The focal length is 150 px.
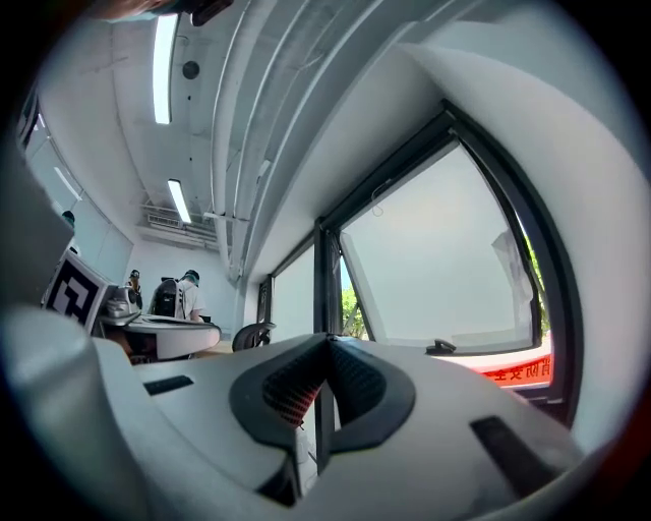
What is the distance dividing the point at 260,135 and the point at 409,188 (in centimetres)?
77.7

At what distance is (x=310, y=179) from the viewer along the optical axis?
2.324 feet

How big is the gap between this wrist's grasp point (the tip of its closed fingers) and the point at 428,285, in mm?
645

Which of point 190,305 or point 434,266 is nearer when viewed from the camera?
point 434,266

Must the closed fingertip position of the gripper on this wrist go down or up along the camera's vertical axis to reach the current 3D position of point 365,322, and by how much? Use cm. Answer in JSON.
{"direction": "down", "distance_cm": 33.2}

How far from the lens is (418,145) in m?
0.424

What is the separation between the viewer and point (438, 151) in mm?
389

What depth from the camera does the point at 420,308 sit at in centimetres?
60.5

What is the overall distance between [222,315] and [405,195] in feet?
14.390

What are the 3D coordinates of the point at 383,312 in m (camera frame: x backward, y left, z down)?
(-0.769, -0.312, 0.297)

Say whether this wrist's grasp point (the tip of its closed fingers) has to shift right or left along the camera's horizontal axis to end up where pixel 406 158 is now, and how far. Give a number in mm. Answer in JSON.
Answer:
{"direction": "right", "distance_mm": 307}

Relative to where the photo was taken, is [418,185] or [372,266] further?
[372,266]

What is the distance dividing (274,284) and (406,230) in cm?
204.9

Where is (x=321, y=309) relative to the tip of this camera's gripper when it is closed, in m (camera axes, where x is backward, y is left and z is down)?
(-0.678, 0.013, 0.222)

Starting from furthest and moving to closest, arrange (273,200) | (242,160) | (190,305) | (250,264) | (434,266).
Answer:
(250,264)
(190,305)
(273,200)
(242,160)
(434,266)

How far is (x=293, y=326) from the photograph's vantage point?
1533 mm

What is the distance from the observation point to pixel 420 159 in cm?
43.7

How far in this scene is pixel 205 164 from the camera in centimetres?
188.1

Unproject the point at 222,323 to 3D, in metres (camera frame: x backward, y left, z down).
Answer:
(-3.264, 2.598, 1.647)

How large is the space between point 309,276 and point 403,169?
104.0 centimetres

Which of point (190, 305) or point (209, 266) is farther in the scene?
point (209, 266)

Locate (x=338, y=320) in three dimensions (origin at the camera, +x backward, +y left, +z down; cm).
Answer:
(-79.9, -6.8, 34.0)

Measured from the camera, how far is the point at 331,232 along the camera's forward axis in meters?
0.919

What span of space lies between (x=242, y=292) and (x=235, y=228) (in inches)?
86.83

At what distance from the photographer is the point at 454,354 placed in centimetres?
44.9

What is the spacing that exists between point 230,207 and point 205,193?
2.043 meters

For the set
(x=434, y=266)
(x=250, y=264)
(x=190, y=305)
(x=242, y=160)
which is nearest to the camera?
(x=434, y=266)
